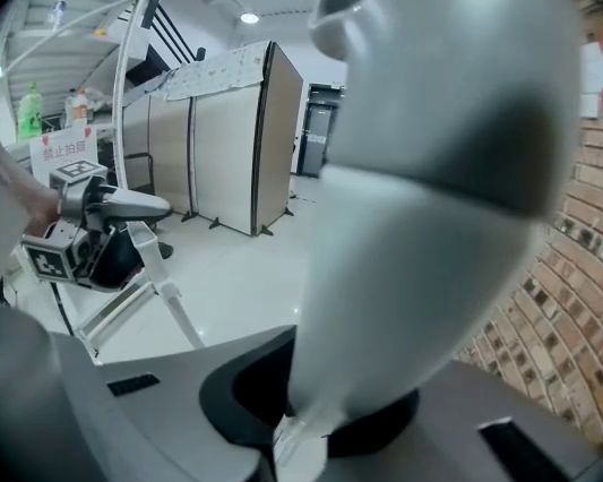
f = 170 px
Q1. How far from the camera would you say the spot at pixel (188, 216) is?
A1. 190.7 centimeters, roughly.

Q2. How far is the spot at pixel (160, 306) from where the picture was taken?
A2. Looks like 87.9 centimeters.

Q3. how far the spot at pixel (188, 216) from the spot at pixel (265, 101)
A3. Close to 156.3 centimeters.

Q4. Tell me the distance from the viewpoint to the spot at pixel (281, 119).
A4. 149.4 centimeters.

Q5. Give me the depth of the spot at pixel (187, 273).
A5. Roughly 118.1 centimeters from the viewpoint.

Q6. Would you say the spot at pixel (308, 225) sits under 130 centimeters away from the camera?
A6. no

